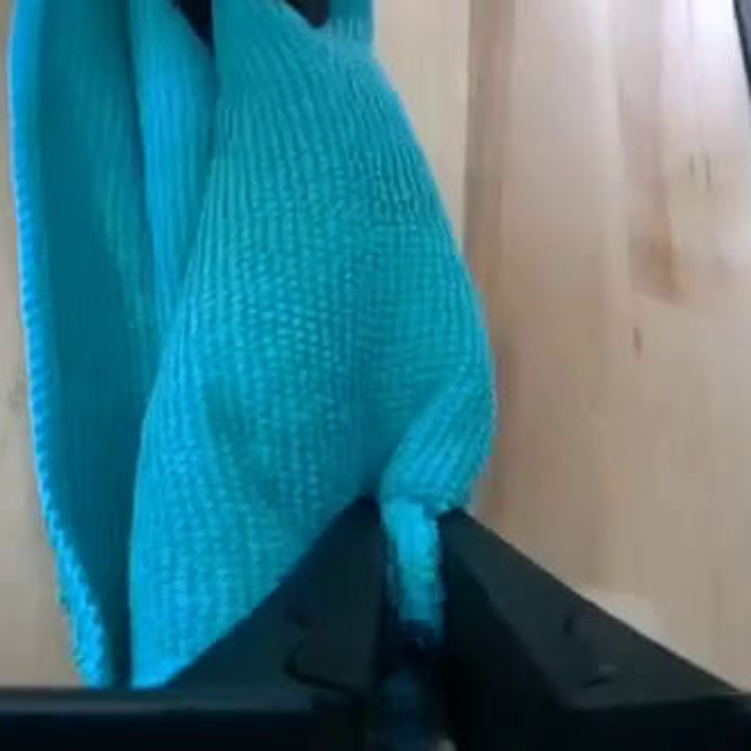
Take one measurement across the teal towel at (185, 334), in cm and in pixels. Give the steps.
Physical size ≈ 6.8 cm
Edges: (27, 348), (478, 310)
Apparent size = √((478 - 27)² + (348 - 310)²) = 453 px
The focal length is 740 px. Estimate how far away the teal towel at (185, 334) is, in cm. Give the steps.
Distance = focal length · physical size / apparent size = 740 · 6.8 / 453 = 11.1 cm
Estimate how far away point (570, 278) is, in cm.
13.9
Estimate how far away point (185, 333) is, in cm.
10.7
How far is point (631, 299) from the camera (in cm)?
14.3
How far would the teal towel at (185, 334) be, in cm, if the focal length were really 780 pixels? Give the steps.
Distance = focal length · physical size / apparent size = 780 · 6.8 / 453 = 11.7 cm
